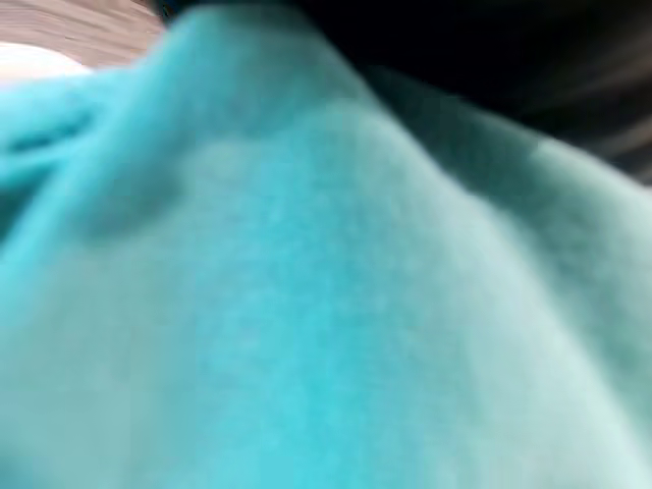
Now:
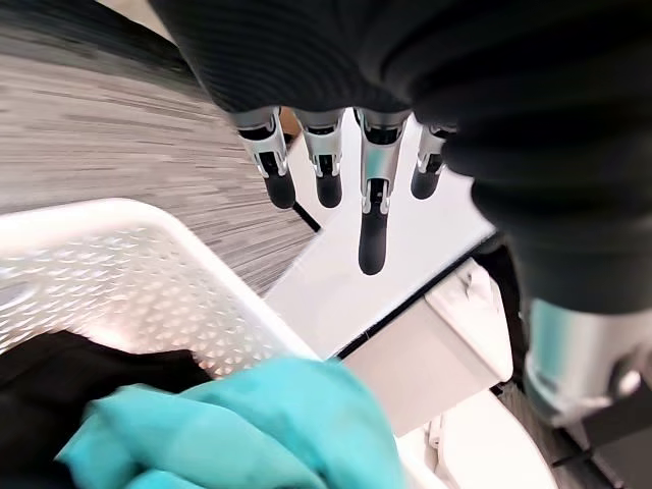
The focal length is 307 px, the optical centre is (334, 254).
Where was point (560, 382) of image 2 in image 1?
moved
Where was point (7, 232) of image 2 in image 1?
out of view
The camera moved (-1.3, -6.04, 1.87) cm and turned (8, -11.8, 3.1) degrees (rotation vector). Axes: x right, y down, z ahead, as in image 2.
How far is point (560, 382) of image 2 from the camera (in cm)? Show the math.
Match in image 1: it moved, so can't triangulate
Depth ≈ 7.7 cm
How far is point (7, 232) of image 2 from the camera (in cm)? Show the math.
Match in image 1: out of view, so can't triangulate
Depth ≈ 16.7 cm
